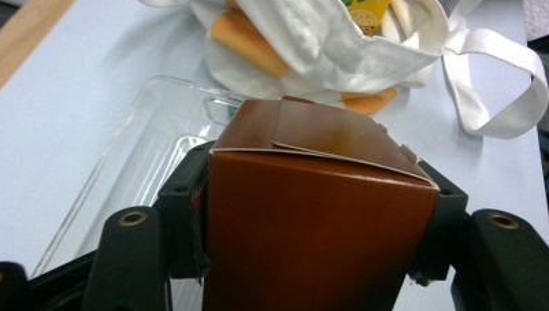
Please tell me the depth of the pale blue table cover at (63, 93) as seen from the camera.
0.280 meters.
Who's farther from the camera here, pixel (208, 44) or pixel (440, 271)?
Pixel (208, 44) sits farther back.
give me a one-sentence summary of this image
A black gripper holds a brown box over a pale tabletop, with a clear plastic tray and a white and orange cloth bag behind it.
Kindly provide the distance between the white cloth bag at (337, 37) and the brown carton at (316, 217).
Somewhere around 0.136 meters.
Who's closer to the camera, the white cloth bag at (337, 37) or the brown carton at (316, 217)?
The brown carton is in front.
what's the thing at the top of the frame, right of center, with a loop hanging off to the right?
It's a white cloth bag with orange patches.
